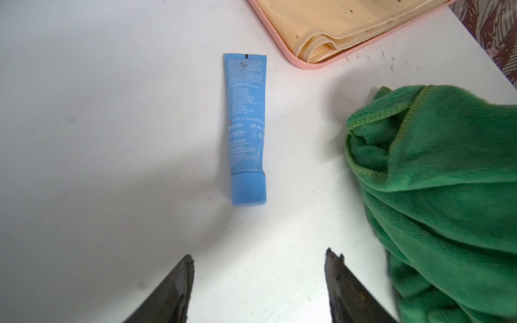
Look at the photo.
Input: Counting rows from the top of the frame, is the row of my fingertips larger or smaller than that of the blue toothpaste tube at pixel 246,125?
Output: The row number is larger for the fingertips.
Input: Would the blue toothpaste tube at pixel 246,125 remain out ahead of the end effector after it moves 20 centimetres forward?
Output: no
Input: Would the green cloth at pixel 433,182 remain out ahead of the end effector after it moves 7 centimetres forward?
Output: no
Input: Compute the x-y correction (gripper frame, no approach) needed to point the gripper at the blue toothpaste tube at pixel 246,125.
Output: It's 10 millimetres left and 41 millimetres up.
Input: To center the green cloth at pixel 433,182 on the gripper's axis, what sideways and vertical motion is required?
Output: The gripper should go 112 millimetres right and 24 millimetres up.
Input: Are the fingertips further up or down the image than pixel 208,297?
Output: The fingertips are further up in the image.
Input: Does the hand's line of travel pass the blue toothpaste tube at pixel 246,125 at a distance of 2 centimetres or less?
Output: no
